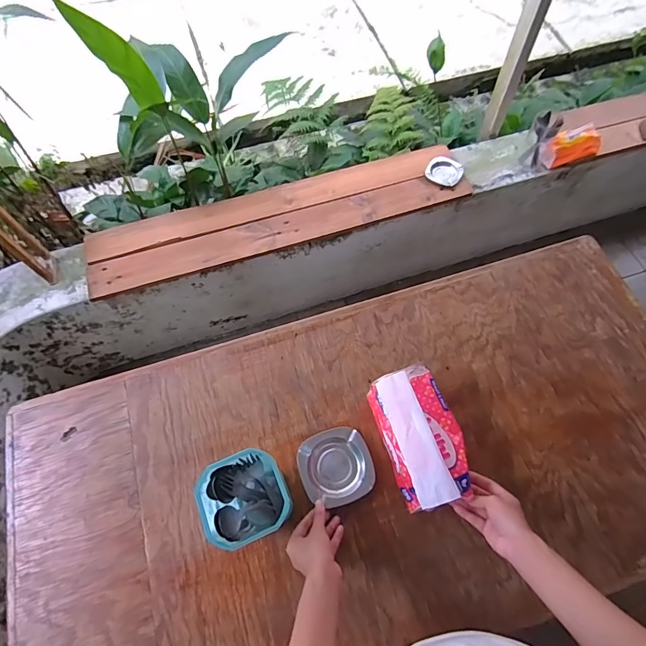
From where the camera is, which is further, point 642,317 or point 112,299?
point 112,299

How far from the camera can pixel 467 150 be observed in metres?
1.455

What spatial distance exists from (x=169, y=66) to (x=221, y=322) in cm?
82.6

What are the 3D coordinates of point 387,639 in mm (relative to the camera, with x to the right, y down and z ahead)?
(90, 439, 545)

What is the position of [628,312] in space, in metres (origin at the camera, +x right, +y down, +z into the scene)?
(0.569, -0.019, 0.735)

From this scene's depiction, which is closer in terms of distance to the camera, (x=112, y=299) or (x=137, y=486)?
(x=137, y=486)

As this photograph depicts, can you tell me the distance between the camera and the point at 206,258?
50.50 inches

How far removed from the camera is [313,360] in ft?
2.381

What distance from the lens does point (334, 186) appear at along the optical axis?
1.359m

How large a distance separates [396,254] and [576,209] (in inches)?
35.24

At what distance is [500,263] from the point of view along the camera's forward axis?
2.614 feet

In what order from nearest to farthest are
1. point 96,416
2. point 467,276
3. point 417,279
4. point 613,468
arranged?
1. point 613,468
2. point 96,416
3. point 467,276
4. point 417,279

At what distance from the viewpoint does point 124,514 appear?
2.094 feet

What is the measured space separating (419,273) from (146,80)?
3.668 ft

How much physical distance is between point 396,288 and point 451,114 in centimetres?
74.1

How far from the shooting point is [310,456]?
25.15 inches

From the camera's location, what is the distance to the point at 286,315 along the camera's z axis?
1675 millimetres

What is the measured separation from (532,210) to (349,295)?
79.1 cm

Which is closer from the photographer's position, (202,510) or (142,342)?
(202,510)

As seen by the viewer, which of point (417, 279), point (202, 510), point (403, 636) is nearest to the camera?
point (202, 510)

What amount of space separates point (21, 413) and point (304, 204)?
0.935 meters

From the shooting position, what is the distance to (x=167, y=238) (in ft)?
4.297

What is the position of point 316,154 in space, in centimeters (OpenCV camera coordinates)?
(-2.3, -66.5, 163.6)
